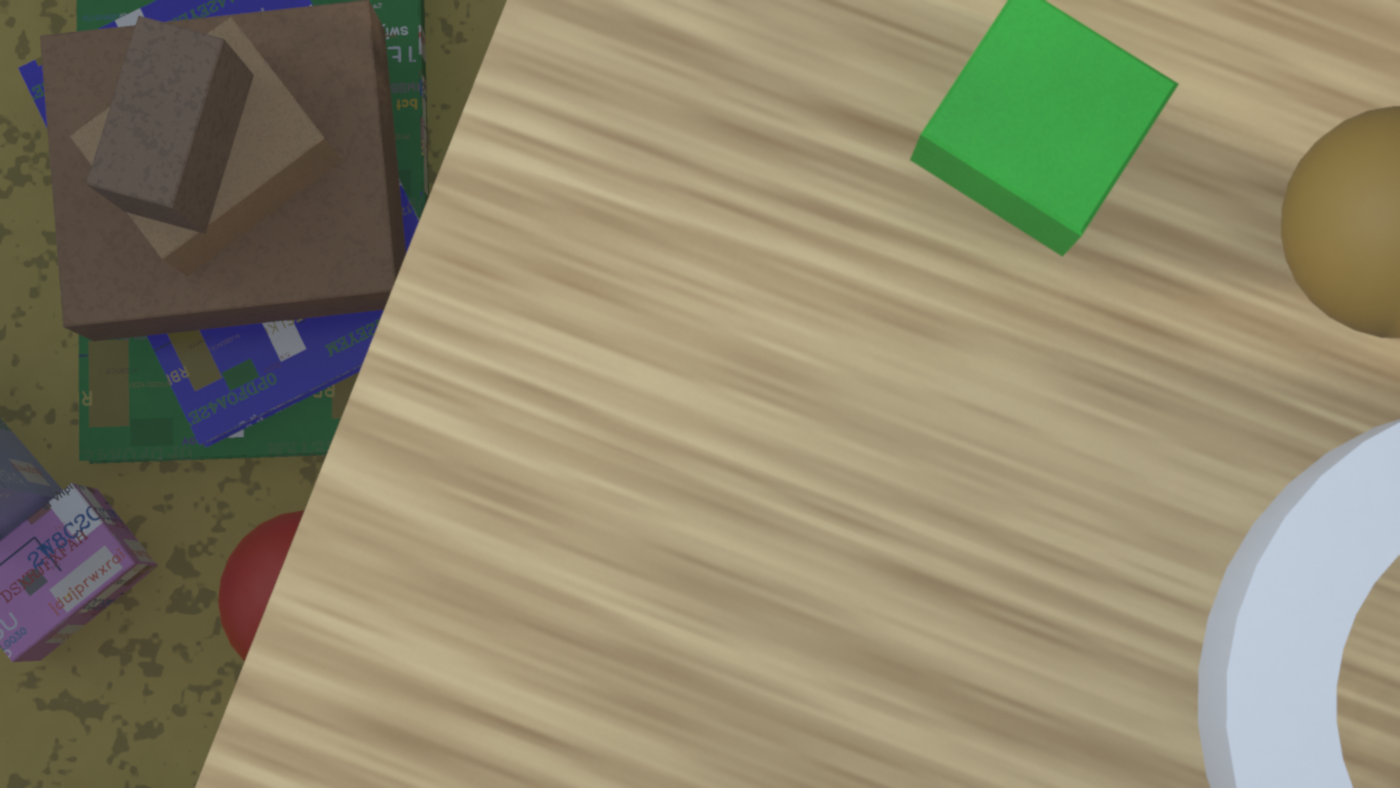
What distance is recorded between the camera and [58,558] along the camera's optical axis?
993mm

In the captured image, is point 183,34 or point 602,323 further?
point 183,34

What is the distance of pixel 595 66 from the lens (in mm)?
440

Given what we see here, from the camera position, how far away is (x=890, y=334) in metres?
0.43

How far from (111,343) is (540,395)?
25.28 inches

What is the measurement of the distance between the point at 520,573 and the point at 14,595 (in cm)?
62.5

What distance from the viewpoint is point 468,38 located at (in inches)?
41.73

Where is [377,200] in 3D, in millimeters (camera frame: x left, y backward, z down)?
(139, -969, -83)

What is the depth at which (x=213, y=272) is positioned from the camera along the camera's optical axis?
96.6 cm

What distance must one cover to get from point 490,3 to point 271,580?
29.5 centimetres

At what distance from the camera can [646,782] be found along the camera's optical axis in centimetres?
42.5

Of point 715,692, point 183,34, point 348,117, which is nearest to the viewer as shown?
point 715,692

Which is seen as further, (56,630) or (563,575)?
(56,630)

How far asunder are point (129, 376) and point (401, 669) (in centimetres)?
63.6

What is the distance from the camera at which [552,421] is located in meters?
0.43

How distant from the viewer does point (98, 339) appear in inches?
39.68

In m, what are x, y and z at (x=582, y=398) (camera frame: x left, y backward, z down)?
(0.023, -0.433, 0.001)
